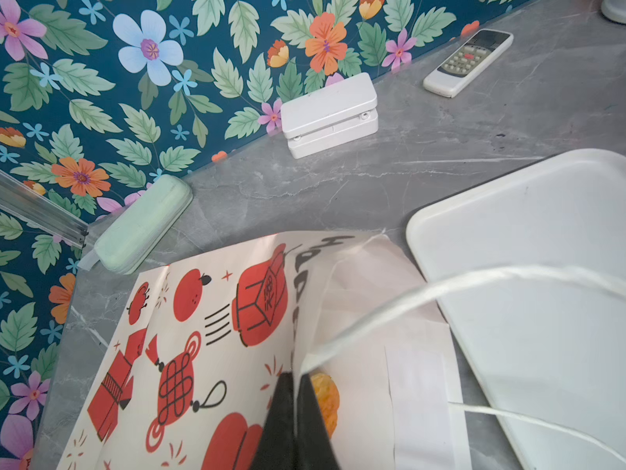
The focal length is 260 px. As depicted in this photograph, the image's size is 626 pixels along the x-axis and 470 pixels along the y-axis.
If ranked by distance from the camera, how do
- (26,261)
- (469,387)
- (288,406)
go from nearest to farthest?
1. (288,406)
2. (469,387)
3. (26,261)

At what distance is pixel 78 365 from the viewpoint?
1.146ft

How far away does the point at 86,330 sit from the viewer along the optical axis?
0.376 metres

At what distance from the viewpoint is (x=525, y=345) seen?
23.4 centimetres

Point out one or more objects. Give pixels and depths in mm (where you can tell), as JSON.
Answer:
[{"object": "tray", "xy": [566, 285], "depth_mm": 248}, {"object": "white cord handle", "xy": [464, 280]}]

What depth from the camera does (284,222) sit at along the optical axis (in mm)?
375

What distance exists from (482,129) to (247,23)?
0.359 metres

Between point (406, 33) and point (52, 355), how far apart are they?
0.801 metres

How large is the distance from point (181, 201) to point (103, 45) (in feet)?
0.722

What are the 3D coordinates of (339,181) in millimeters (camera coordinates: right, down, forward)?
(36, -72, 384)

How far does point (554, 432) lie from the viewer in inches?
8.06

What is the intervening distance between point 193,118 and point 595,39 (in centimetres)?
59.4

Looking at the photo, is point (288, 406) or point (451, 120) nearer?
point (288, 406)

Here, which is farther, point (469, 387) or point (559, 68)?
point (559, 68)

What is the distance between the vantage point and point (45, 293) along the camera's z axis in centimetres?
44.9

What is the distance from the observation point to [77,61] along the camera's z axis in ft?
1.152

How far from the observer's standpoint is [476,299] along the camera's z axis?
26.1 cm

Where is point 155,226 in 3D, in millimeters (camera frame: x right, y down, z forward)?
(-253, -12, 405)
